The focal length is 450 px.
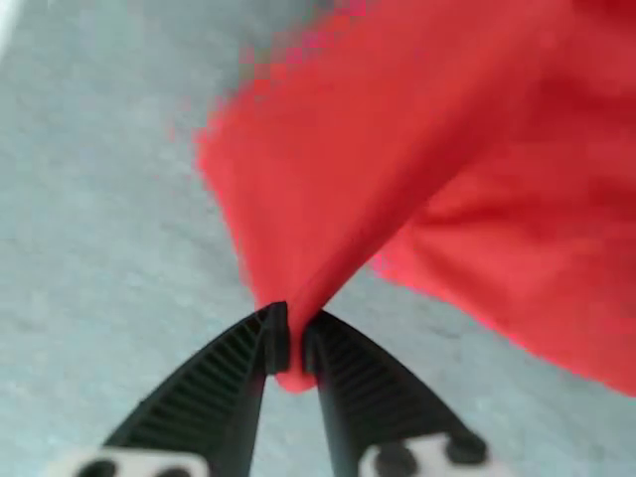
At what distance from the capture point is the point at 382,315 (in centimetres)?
24.9

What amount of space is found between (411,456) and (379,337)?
18.0 cm

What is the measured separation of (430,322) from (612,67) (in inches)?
5.58

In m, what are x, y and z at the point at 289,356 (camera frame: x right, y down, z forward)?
(-0.007, 0.032, 0.122)

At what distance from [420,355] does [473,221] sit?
84 millimetres

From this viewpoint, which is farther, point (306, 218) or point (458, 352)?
point (458, 352)

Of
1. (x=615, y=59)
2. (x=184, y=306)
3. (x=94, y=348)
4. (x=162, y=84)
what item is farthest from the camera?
(x=94, y=348)

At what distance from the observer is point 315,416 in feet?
0.901

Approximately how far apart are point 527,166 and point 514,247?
36 mm

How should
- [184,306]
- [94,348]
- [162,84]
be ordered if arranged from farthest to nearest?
[94,348]
[184,306]
[162,84]

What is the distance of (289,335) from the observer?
12.3 centimetres

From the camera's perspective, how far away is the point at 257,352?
11.1cm

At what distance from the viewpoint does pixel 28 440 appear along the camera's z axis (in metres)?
0.354

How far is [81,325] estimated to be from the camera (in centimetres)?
31.3

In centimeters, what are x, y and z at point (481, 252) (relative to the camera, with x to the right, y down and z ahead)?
(7.6, 0.6, 20.8)

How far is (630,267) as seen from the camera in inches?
7.82

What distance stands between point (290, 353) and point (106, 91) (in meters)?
0.225

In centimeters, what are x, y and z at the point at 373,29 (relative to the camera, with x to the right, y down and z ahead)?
(2.5, -9.3, 19.9)

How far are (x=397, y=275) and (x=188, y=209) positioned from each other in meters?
0.130

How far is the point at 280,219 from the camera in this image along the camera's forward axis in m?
0.223

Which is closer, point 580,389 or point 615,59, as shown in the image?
point 615,59

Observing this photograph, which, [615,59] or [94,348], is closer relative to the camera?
[615,59]

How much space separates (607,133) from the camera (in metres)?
0.186
